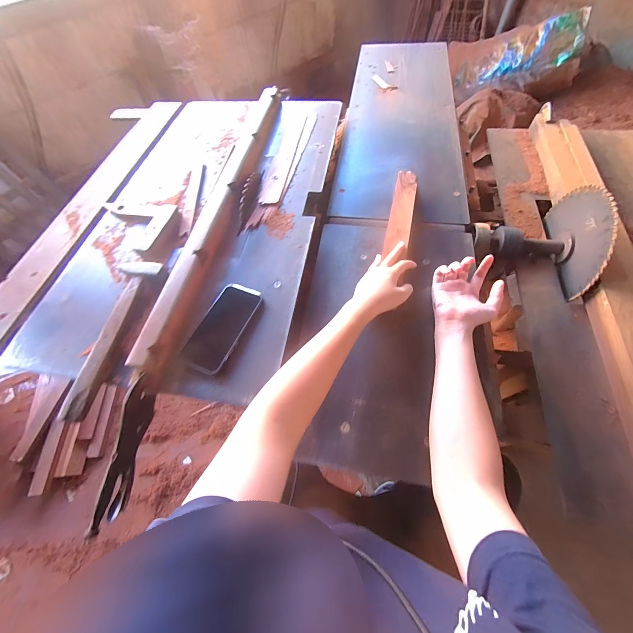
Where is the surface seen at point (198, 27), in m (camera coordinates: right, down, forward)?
(-0.703, -1.724, 1.657)

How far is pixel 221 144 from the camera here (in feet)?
2.547

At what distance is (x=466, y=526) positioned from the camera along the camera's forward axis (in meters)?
0.305

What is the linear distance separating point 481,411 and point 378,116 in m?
0.897

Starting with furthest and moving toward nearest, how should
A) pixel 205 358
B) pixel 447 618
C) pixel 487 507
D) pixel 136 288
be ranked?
pixel 136 288, pixel 205 358, pixel 487 507, pixel 447 618

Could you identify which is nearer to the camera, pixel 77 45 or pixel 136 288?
pixel 136 288

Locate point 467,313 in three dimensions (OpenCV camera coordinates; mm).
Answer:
(249, -5, 458)

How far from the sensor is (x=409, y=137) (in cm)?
78.0

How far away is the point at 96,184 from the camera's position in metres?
0.712

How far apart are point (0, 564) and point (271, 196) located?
1.556 metres

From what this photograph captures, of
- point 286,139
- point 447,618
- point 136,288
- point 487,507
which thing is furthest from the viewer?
point 286,139

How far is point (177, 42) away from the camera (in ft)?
5.198

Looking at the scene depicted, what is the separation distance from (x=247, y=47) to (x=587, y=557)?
3.178m

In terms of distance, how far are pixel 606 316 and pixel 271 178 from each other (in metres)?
0.736

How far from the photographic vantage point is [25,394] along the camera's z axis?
1290 mm

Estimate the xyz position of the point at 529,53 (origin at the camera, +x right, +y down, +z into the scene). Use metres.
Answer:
(1.305, -1.611, 1.697)

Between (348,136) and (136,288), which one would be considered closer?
(136,288)

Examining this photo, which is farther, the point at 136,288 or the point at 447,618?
the point at 136,288

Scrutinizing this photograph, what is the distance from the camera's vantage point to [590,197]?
548mm

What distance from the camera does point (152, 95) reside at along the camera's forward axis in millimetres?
1856

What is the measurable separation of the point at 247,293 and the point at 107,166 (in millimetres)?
612

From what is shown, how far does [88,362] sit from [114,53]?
2.155 m

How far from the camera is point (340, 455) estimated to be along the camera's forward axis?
41.3 cm
